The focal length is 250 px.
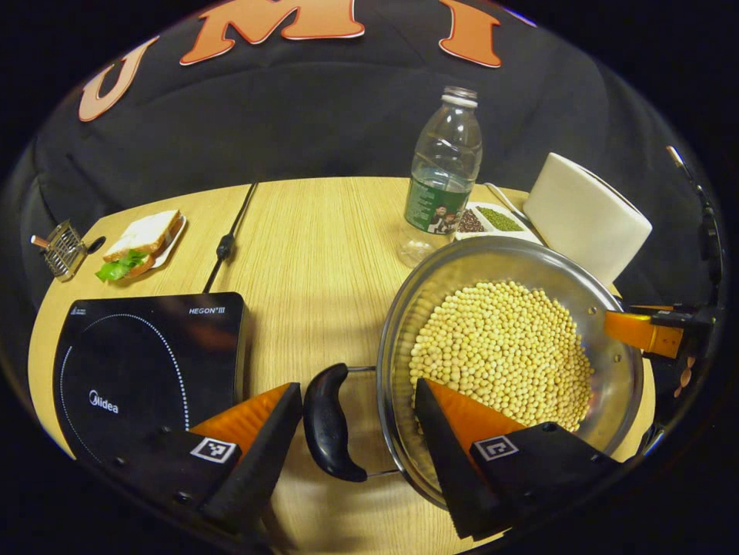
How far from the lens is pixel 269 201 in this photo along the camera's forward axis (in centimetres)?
36.6

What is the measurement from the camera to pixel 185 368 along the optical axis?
12.7cm

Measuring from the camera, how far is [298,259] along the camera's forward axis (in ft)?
0.93

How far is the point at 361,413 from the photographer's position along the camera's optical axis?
0.17m

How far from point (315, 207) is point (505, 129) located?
45.6 centimetres

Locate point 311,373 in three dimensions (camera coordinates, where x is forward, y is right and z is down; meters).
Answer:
(0.192, -0.049, 0.095)

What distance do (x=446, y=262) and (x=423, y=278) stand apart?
0.03m

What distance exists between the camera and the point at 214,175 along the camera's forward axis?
37.7 cm

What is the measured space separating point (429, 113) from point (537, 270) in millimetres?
373

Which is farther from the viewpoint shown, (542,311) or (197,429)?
(542,311)

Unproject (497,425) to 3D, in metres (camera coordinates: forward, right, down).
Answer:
(0.083, 0.063, 0.079)

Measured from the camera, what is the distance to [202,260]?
10.36 inches

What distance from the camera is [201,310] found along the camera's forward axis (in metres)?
0.17

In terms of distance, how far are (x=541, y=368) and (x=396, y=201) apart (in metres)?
0.35

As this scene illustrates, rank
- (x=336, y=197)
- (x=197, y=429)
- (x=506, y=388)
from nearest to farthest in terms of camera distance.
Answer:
(x=197, y=429), (x=506, y=388), (x=336, y=197)

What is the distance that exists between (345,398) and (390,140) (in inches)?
18.45

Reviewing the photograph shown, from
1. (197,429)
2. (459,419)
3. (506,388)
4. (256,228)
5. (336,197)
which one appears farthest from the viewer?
(336,197)

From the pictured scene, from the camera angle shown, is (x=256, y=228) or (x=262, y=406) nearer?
(x=262, y=406)

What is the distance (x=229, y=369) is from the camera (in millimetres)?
138

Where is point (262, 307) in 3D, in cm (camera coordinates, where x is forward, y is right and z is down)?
(23.1, -11.0, 3.6)

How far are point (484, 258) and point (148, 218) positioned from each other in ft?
1.56

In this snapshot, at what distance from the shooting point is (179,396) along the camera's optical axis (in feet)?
0.36
